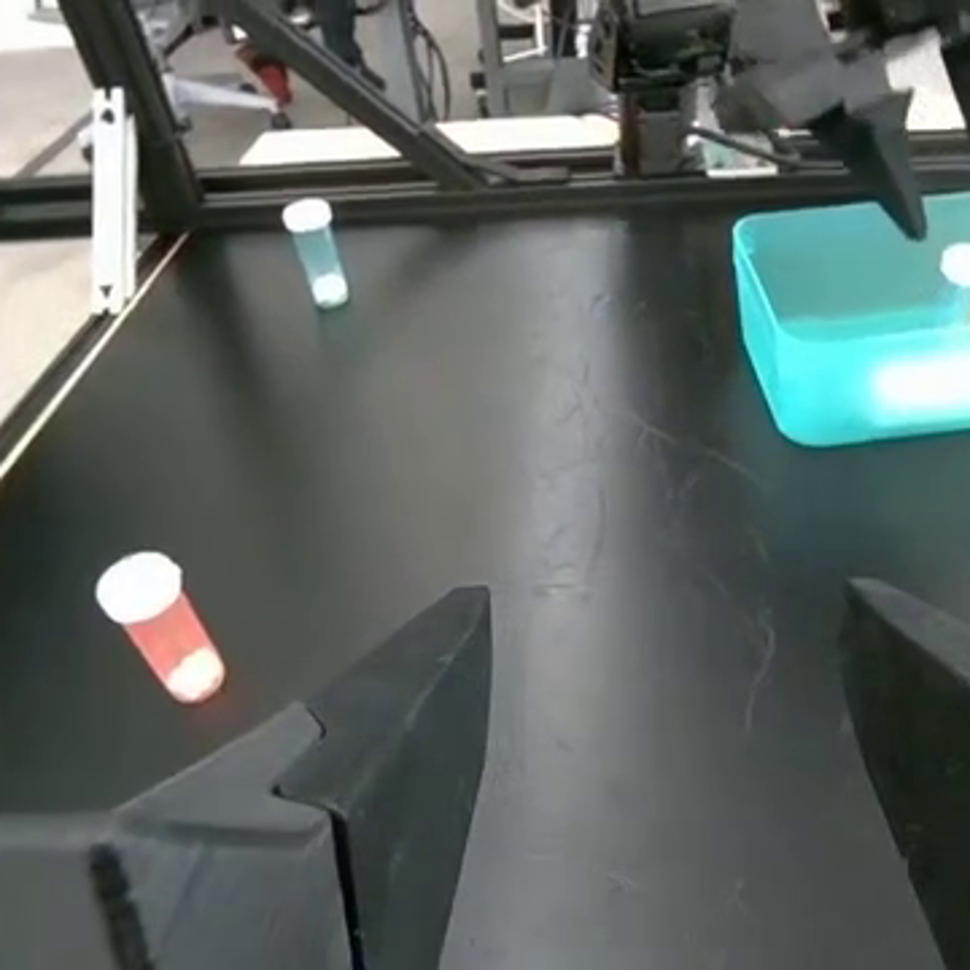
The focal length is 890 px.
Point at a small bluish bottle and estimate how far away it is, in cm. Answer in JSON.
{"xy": [303, 214], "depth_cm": 53.2}
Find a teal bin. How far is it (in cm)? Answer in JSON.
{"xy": [949, 338], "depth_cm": 38.9}
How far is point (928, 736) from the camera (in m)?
0.09
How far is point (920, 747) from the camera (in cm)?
8.7
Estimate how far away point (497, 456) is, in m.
0.44
